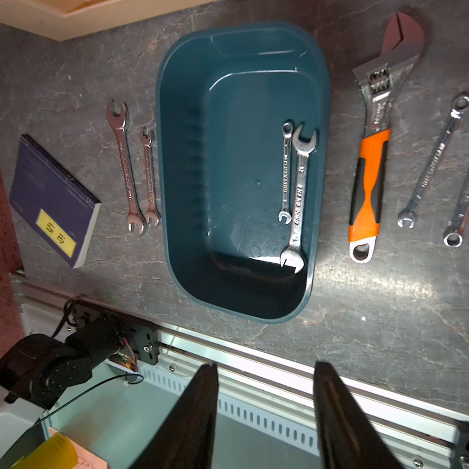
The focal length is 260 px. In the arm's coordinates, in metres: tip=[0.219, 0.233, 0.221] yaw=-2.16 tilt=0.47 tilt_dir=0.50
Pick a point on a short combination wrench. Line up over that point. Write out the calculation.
Short combination wrench: pixel (153, 215)
Where the gripper would land: (345, 235)
Gap right in the image ~ -0.265 m
Gap up in the image ~ -0.003 m
Image right, in the arm's axes = (cos(yaw), sin(yaw)) = (cos(-2.16), sin(-2.16)) = (-0.556, -0.831)
Image up, in the arm's axes = (-sin(yaw), cos(yaw)) = (0.831, -0.556)
Move = gap right * image right + gap up * image up = -0.265 * (-0.556, -0.831) + (-0.003) * (0.831, -0.556) = (0.145, 0.222) m
Target = tip + move = (0.219, 0.233) + (0.145, 0.222) = (0.364, 0.455) m
Length of the move = sqrt(0.145**2 + 0.222**2) = 0.265 m
Lined up before the move (within 0.02 m)? 0.265 >= 0.02, so no
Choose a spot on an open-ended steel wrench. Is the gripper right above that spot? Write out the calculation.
Open-ended steel wrench: pixel (116, 119)
Where the gripper would land: (345, 235)
Gap right in the image ~ -0.314 m
Gap up in the image ~ 0.120 m
Image right, in the arm's axes = (cos(yaw), sin(yaw)) = (cos(-2.16), sin(-2.16)) = (-0.556, -0.831)
Image up, in the arm's axes = (-sin(yaw), cos(yaw)) = (0.831, -0.556)
Move = gap right * image right + gap up * image up = -0.314 * (-0.556, -0.831) + 0.120 * (0.831, -0.556) = (0.274, 0.194) m
Target = tip + move = (0.219, 0.233) + (0.274, 0.194) = (0.493, 0.427) m
Length of the move = sqrt(0.274**2 + 0.194**2) = 0.336 m
Lined up (within 0.02 m)? 0.336 >= 0.02, so no
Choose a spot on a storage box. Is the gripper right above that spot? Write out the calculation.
Storage box: pixel (61, 20)
Where the gripper would land: (345, 235)
Gap right in the image ~ -0.328 m
Gap up in the image ~ 0.216 m
Image right, in the arm's axes = (cos(yaw), sin(yaw)) = (cos(-2.16), sin(-2.16)) = (-0.556, -0.831)
Image up, in the arm's axes = (-sin(yaw), cos(yaw)) = (0.831, -0.556)
Move = gap right * image right + gap up * image up = -0.328 * (-0.556, -0.831) + 0.216 * (0.831, -0.556) = (0.362, 0.152) m
Target = tip + move = (0.219, 0.233) + (0.362, 0.152) = (0.581, 0.385) m
Length of the move = sqrt(0.362**2 + 0.152**2) = 0.393 m
Lined up (within 0.02 m)? 0.393 >= 0.02, so no
